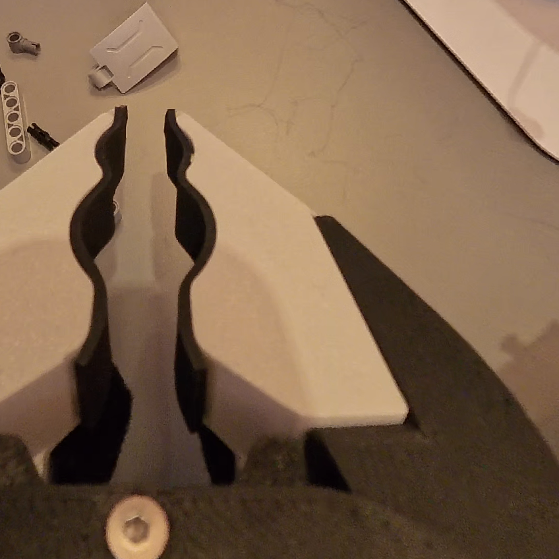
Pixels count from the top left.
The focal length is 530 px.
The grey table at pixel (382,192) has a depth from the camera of 215 millimetres.
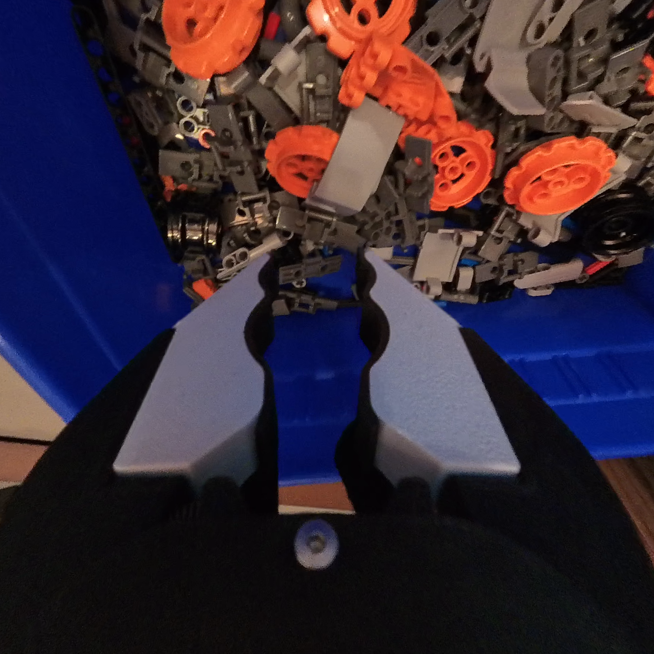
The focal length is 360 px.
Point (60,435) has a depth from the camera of 69 millimetres.
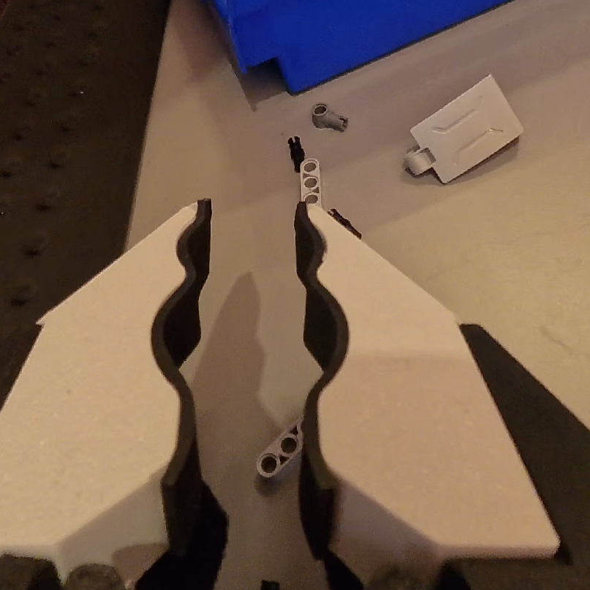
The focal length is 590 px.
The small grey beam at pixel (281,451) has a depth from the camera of 176 millimetres.
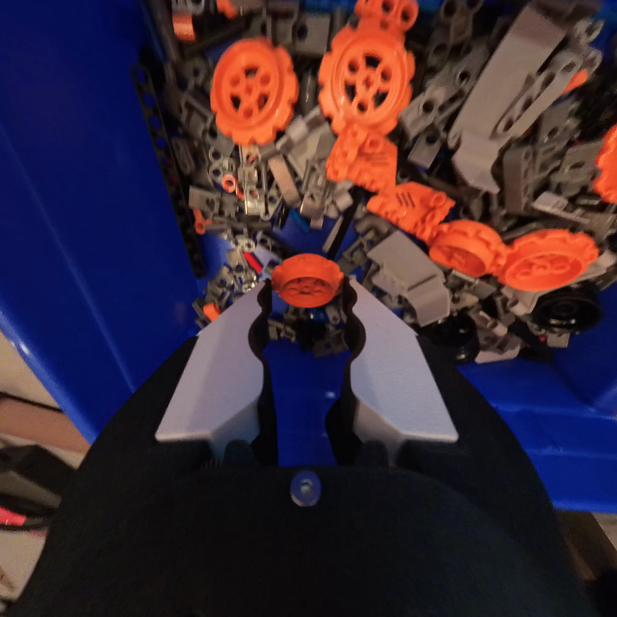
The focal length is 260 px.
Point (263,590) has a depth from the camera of 38 millimetres.
